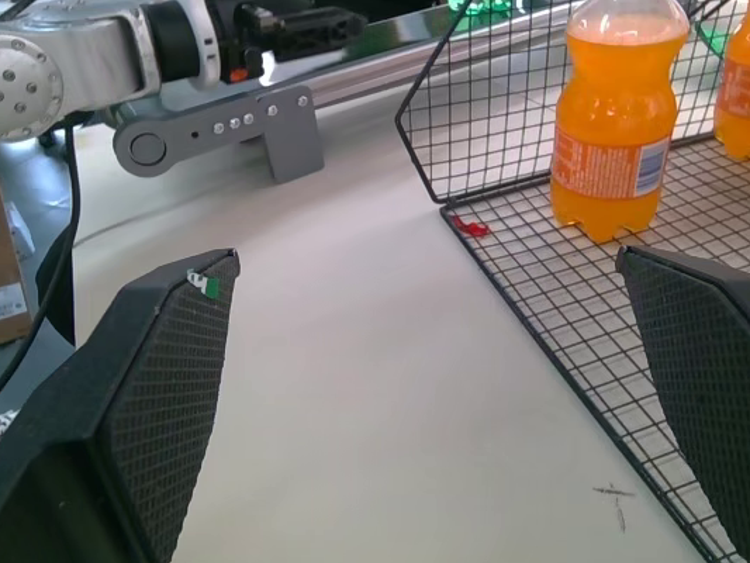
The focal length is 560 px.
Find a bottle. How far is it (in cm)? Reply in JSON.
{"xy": [617, 110], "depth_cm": 27.7}
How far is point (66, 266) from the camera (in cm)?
37.8
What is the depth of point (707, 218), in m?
0.32
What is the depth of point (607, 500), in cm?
19.9
